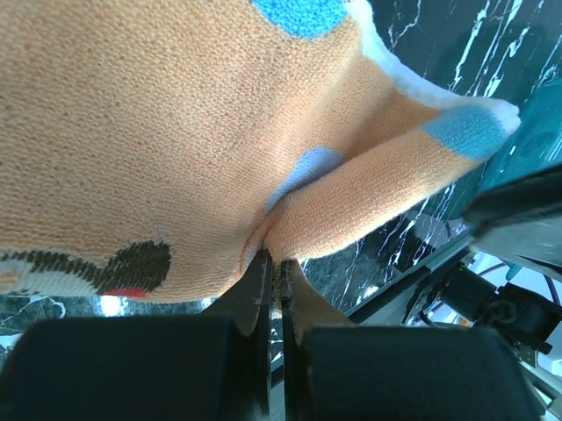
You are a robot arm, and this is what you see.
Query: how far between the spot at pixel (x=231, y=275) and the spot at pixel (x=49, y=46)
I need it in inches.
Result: 3.7
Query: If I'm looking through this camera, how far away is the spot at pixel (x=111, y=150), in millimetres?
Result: 86
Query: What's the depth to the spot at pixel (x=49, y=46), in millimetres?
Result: 69
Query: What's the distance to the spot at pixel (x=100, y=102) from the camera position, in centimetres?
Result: 7.9
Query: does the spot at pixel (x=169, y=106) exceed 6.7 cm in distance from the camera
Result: Yes
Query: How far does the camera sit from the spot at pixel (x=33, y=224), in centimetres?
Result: 8.2
